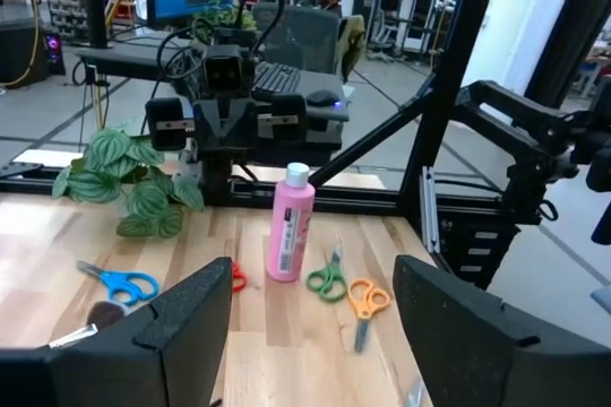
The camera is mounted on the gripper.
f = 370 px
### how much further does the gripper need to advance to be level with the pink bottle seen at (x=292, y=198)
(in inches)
12.8 inches

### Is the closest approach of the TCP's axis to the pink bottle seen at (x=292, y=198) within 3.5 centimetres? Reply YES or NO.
NO

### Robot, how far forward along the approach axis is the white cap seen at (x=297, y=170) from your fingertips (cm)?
33.6 centimetres

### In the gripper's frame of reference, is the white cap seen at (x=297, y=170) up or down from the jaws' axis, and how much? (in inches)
down 2.1 inches

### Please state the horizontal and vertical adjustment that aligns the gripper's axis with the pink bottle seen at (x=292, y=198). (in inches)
right 0.1 inches, down 3.4 inches

